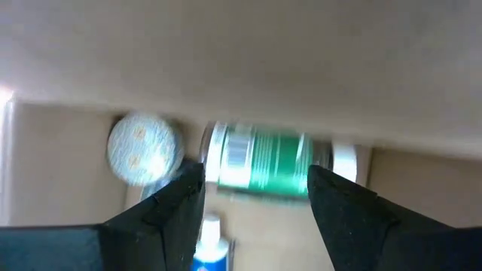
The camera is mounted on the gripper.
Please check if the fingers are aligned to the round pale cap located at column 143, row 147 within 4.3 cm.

no

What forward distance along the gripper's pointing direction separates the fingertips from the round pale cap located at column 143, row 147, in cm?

8.8 cm

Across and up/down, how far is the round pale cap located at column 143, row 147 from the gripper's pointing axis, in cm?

8.9 cm to the left and 2.5 cm down

